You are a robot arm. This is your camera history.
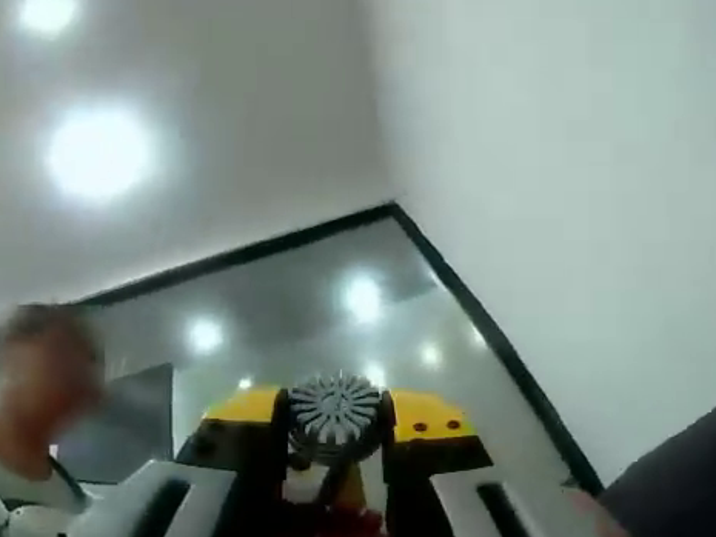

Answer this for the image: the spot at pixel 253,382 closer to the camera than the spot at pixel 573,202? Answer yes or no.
No.
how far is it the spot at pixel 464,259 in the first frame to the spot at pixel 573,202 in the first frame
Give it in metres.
~0.61 m
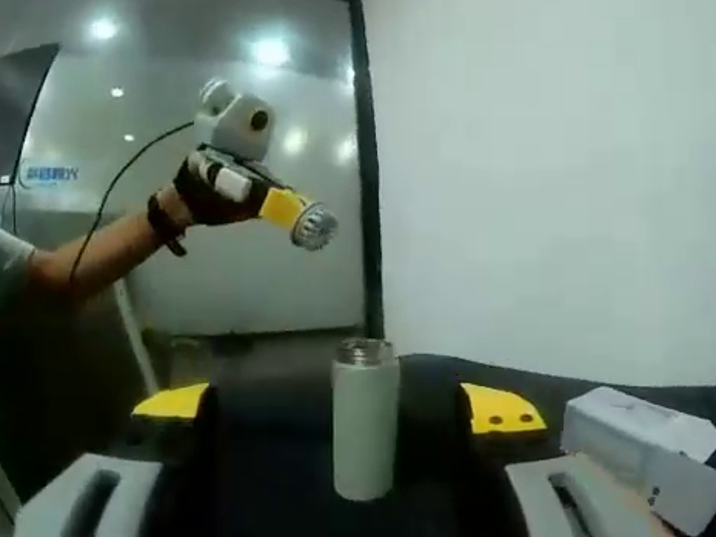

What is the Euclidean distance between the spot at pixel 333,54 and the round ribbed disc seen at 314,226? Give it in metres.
About 1.16 m.
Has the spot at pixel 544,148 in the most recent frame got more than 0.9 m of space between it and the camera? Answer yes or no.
No.
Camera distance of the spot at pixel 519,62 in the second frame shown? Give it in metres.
The spot at pixel 519,62 in the second frame shown sits about 0.57 m away.
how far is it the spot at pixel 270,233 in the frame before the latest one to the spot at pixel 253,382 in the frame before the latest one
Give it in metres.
Straight line: 0.79 m.
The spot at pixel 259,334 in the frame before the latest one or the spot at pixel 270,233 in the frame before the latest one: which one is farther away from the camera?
That would be the spot at pixel 270,233 in the frame before the latest one.
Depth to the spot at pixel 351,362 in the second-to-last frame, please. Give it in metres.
Somewhere near 1.11 m.
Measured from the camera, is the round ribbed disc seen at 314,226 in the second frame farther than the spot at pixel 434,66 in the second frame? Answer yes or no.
No.
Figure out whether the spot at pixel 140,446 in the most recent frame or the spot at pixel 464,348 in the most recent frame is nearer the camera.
It's the spot at pixel 140,446 in the most recent frame.
